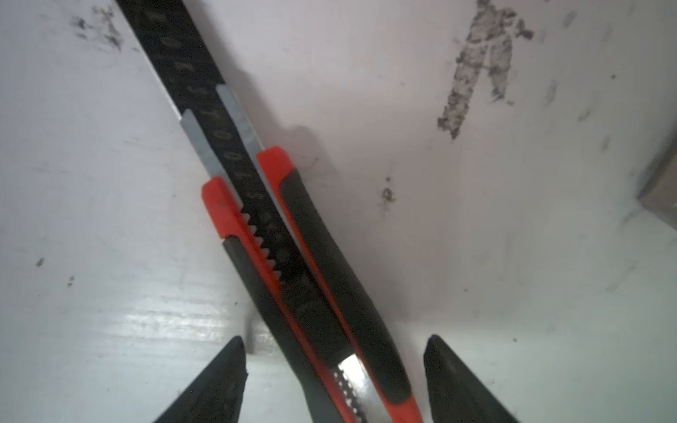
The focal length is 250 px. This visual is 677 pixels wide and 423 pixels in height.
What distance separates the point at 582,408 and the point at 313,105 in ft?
0.629

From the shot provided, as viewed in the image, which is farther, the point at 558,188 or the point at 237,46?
the point at 558,188

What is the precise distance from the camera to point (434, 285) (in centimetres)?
10.7

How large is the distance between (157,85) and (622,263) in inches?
7.97

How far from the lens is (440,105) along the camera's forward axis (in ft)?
0.304

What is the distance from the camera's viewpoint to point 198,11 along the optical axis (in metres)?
0.077

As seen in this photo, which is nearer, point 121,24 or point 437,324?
point 121,24

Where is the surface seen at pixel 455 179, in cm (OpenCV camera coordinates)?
(4.6, -1.2, 9.9)

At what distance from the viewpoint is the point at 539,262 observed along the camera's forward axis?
112 millimetres

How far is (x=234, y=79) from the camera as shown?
0.082 metres

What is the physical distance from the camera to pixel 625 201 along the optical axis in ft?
0.366

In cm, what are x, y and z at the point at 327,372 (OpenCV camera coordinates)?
(-0.4, 4.9, 8.4)

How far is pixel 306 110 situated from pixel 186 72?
38 millimetres

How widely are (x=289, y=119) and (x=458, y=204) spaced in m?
0.072

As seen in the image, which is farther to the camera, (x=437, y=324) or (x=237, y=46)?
(x=437, y=324)

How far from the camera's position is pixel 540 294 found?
115 mm

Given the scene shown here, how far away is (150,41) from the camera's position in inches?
2.91

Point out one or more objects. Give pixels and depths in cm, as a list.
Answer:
- utility knife [290,255]: 8.4 cm
